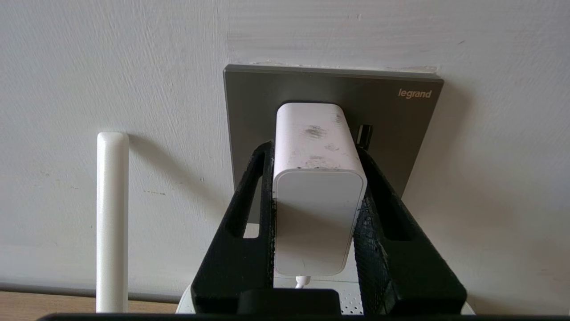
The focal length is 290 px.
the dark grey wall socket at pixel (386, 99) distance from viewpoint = 0.119 m.
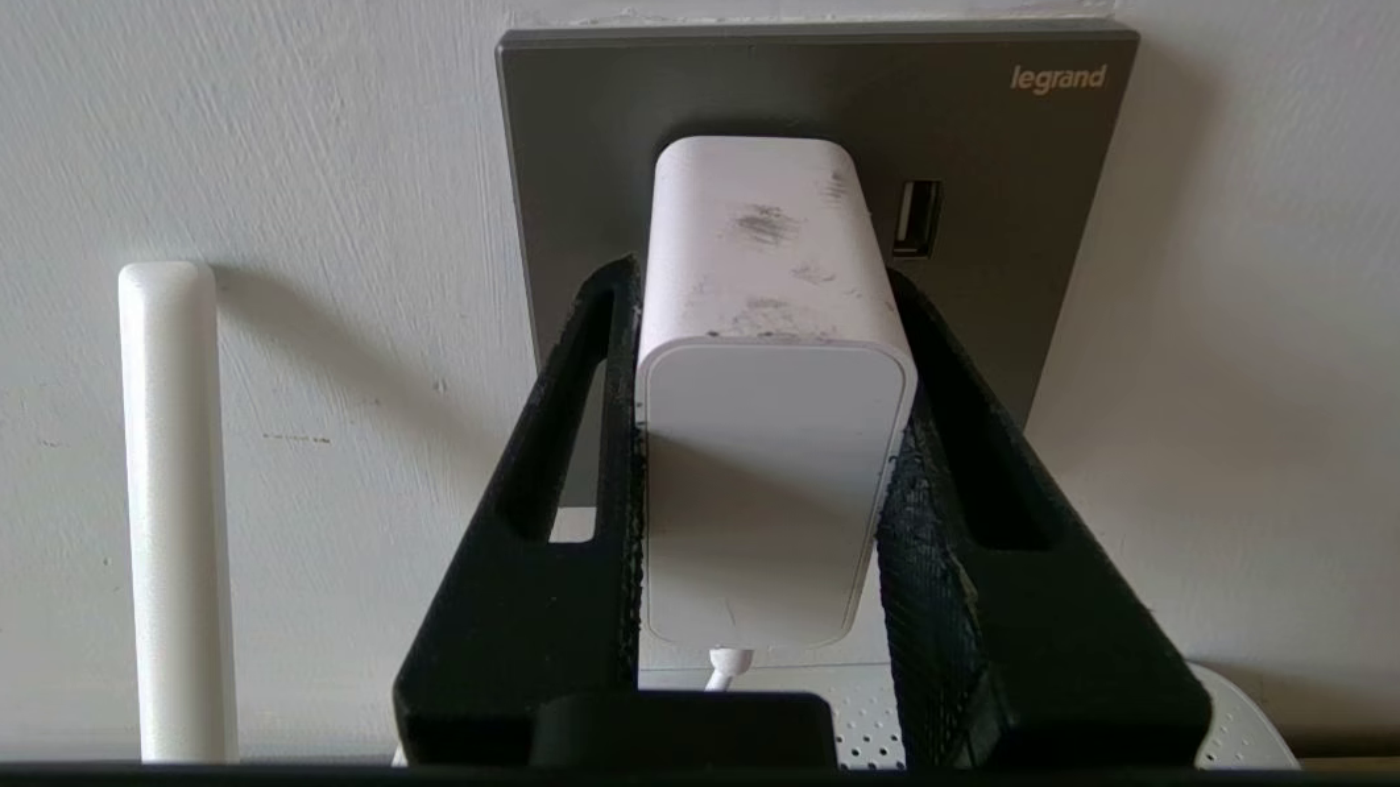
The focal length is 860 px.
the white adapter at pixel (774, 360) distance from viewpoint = 0.091 m.
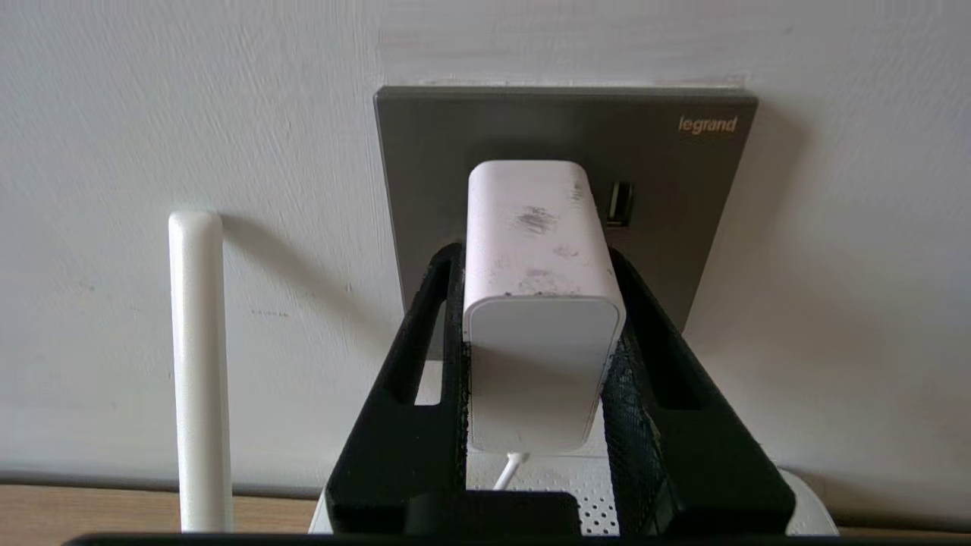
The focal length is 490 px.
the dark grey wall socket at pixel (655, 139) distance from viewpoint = 0.116 m.
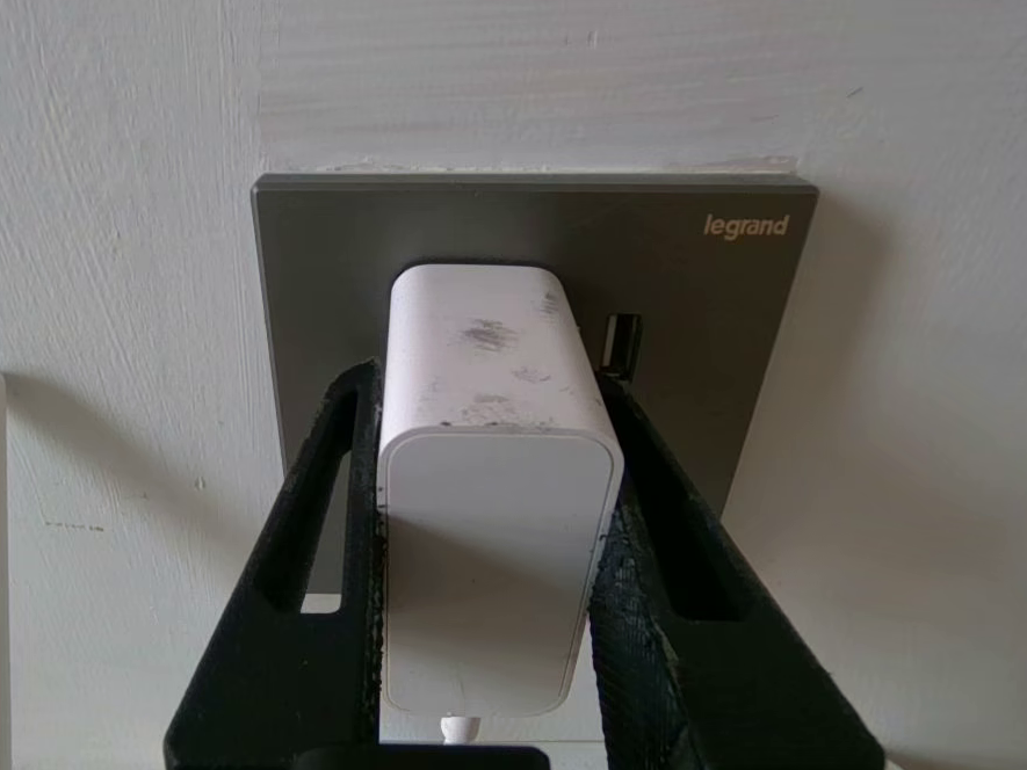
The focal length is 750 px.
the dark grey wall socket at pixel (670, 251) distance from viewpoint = 0.120 m.
